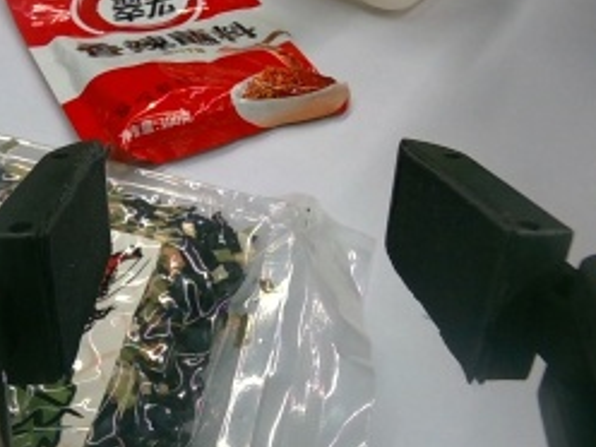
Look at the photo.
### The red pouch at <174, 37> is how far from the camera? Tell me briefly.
The red pouch at <174, 37> sits 0.302 m from the camera.

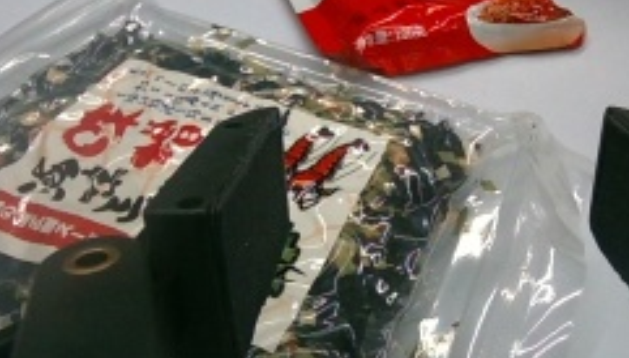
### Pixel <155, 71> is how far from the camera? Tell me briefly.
Pixel <155, 71> sits 0.253 m from the camera.

